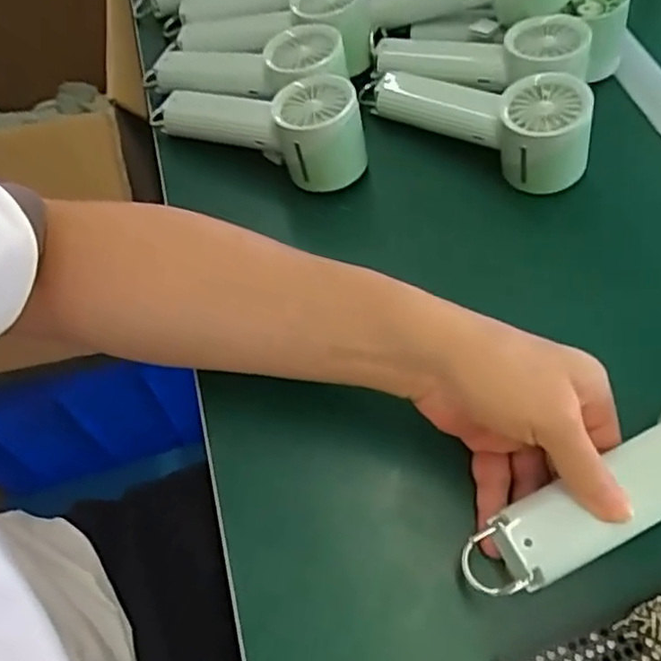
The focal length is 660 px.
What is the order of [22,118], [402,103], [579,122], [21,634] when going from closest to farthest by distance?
[21,634] < [579,122] < [402,103] < [22,118]

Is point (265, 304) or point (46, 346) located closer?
point (265, 304)

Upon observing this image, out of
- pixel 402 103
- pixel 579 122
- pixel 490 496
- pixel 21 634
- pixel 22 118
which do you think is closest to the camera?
pixel 21 634

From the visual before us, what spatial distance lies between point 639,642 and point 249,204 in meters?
0.407

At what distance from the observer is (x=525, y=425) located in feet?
1.074

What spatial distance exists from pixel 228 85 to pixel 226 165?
0.212 feet

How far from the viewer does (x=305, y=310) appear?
347mm

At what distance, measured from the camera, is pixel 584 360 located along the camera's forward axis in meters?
0.334

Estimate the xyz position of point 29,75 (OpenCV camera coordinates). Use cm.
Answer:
(-46.2, -39.1, 102.2)

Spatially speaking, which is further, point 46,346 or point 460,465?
point 46,346

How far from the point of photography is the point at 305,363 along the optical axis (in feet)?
1.219

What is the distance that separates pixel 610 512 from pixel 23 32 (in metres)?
1.032

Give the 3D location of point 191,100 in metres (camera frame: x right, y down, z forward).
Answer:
(-0.115, -0.191, 0.552)

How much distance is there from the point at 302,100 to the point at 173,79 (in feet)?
0.483

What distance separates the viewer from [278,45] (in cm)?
53.0

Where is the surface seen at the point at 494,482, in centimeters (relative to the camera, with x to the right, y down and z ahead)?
(9.4, 8.7, 37.8)

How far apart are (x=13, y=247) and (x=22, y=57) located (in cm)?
80.8

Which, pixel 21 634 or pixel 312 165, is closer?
pixel 21 634

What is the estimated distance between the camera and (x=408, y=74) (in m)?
0.550

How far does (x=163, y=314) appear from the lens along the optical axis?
374mm

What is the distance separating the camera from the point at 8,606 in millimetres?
321

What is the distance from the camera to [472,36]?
1.815ft

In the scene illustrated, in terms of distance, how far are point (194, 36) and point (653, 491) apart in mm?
523
